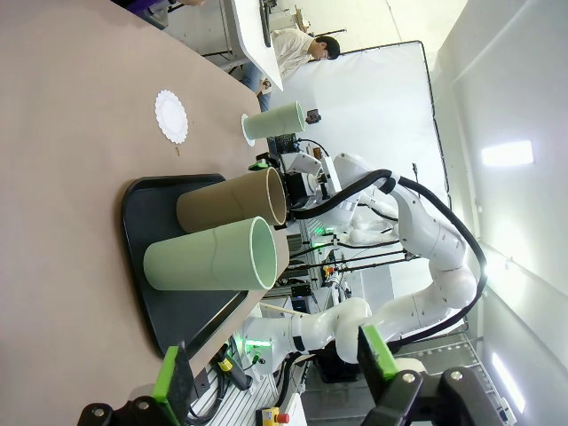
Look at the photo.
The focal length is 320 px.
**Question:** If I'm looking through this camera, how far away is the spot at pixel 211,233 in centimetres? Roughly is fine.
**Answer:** 36 centimeters

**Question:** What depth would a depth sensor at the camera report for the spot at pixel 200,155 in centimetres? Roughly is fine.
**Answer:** 59 centimeters

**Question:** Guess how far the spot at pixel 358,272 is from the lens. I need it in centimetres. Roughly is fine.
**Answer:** 273 centimeters

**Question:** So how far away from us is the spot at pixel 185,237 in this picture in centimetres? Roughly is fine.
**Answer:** 38 centimeters

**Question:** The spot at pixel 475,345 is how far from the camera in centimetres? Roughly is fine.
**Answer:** 360 centimeters

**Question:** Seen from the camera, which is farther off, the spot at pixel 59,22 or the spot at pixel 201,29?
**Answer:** the spot at pixel 201,29

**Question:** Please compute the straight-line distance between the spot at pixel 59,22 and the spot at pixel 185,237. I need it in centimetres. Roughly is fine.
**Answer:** 31 centimeters

